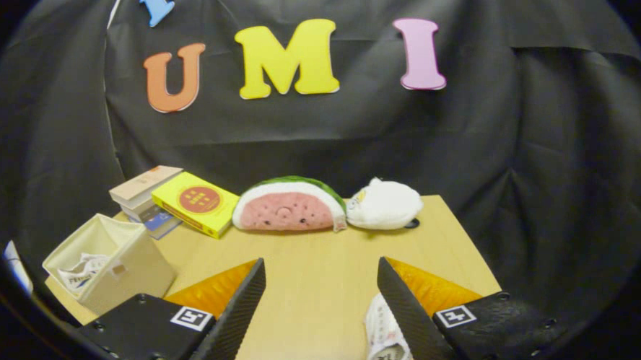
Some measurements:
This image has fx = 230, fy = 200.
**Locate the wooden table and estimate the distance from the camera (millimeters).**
312,315, 343 millimeters

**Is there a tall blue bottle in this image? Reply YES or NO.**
NO

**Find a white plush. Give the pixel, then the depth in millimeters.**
385,205, 538 millimeters

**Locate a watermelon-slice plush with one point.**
289,205

